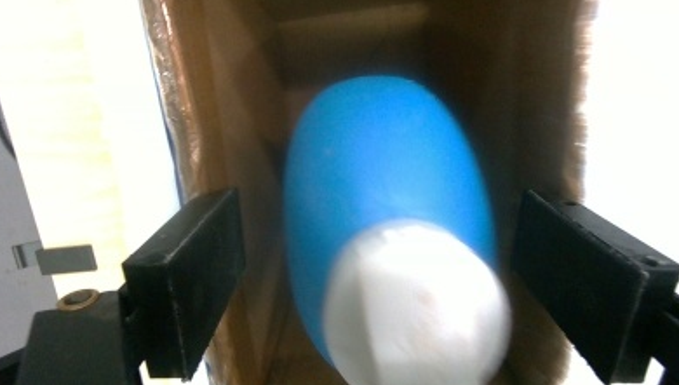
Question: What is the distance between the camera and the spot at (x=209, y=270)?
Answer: It's 7.9cm away.

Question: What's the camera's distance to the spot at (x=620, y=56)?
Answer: Around 23.8cm.

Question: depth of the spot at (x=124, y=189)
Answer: 27.2cm, roughly.

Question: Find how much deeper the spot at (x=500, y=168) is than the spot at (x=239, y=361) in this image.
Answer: Close to 2.7cm.

